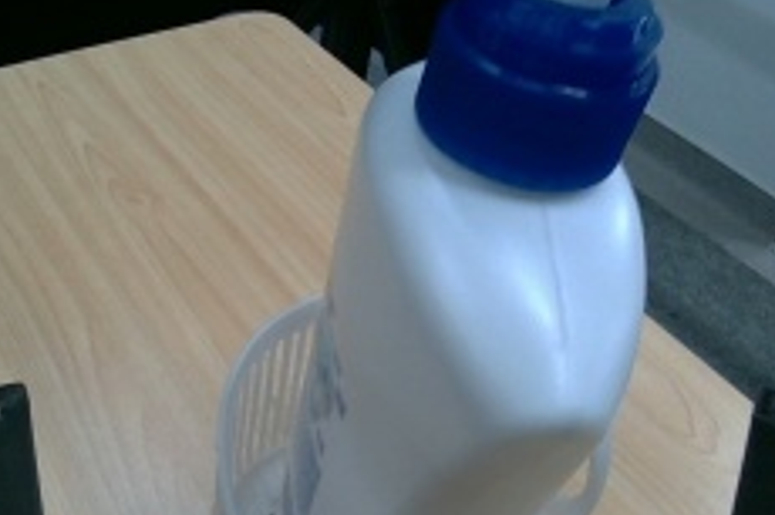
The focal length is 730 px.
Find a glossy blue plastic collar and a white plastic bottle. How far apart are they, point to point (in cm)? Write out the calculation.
Glossy blue plastic collar: pixel (537, 65), depth: about 10.6 cm
White plastic bottle: pixel (483, 351), depth: about 11.5 cm
Difference across the image: about 4.2 cm
Depth difference = 11.5 - 10.6 = 0.9 cm
Distance = sqrt(difference across the image^2 + depth difference^2) = sqrt(4.2^2 + 0.9^2) = 4.3 cm
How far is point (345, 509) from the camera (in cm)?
17.3
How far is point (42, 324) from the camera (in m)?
0.357
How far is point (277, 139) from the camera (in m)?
0.470
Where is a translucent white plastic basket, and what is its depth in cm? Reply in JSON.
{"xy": [281, 382], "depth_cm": 26.2}
